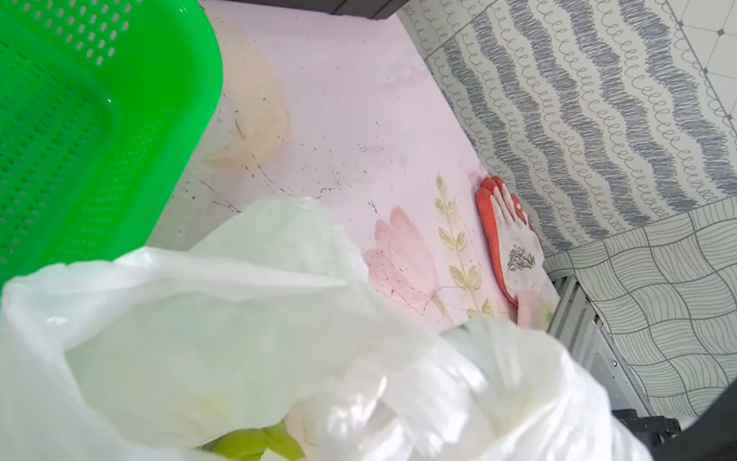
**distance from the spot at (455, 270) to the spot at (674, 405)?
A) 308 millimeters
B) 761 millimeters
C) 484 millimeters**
C

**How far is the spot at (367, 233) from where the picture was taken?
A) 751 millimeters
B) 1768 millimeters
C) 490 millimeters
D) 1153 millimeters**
C

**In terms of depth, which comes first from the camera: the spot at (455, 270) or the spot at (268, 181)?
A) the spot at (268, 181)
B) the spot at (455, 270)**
A

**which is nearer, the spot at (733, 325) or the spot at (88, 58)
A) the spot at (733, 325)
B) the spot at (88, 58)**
B

